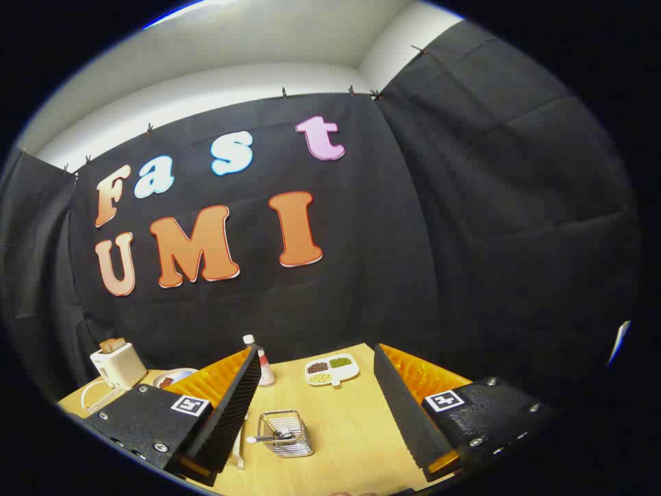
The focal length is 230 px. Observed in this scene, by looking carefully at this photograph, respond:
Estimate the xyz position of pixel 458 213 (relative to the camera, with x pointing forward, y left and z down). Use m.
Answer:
(0.705, -0.461, -0.146)

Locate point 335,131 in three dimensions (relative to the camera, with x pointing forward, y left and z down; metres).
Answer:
(0.907, -0.034, -0.610)

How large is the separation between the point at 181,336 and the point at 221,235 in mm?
487

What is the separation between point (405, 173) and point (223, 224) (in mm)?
754

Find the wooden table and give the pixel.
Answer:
(348, 427)

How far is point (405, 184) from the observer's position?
0.850 metres

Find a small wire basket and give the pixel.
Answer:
(288, 434)

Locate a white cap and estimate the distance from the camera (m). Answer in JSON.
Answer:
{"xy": [249, 340], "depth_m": 0.513}

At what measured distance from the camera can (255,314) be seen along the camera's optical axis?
735 mm

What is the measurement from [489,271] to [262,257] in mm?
787

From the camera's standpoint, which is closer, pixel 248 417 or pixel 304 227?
pixel 248 417

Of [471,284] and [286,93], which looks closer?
[471,284]

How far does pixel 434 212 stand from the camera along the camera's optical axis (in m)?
0.806

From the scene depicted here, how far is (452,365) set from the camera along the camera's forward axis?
69.8 cm

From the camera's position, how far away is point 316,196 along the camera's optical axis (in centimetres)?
83.9

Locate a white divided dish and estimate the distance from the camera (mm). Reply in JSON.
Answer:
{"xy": [332, 369], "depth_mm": 546}

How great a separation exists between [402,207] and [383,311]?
46.6 cm

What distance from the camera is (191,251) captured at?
71.6 cm

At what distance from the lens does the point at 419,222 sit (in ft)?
2.713

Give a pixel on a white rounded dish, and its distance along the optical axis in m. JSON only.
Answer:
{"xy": [174, 377], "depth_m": 0.504}

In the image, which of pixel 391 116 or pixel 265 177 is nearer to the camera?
pixel 265 177

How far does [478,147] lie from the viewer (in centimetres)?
58.2

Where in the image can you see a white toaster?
(118, 364)
